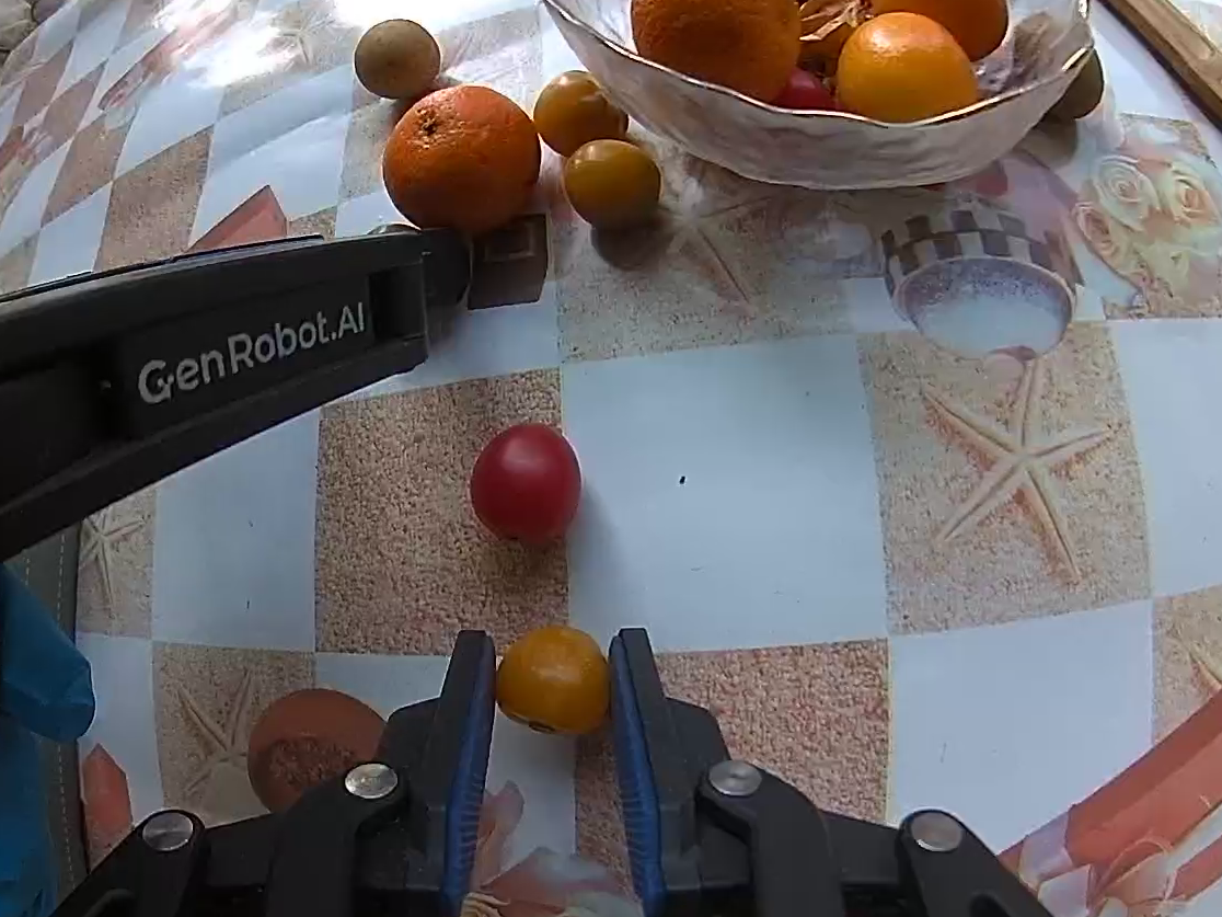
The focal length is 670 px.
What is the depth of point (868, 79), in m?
0.109
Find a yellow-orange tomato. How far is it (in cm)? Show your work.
Position in the image: (554, 686)
Edges: (552, 626), (552, 731)
Apparent size = 731 - 626 = 105 px
True size ≈ 2.0 cm
Distance = focal length × true size / apparent size = 670 × 2.0 / 105 = 12.8 cm
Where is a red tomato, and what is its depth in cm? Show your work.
Position in the image: (523, 473)
Edges: (513, 538), (541, 424)
Apparent size = √((541 - 513)² + (538 - 424)²) = 117 px
True size ≈ 2.3 cm
Distance = focal length × true size / apparent size = 670 × 2.3 / 117 = 13.2 cm
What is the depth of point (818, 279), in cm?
13.6
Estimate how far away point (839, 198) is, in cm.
13.7
